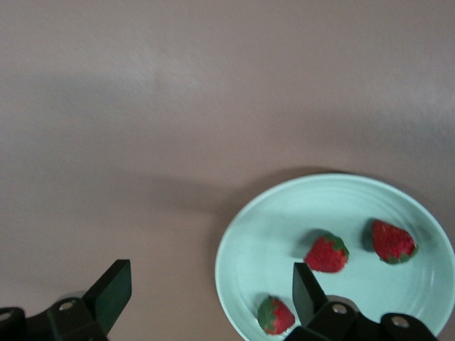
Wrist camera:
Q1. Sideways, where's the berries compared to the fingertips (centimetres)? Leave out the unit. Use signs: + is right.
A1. 5.4

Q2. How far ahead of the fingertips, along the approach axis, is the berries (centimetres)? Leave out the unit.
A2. 9.0

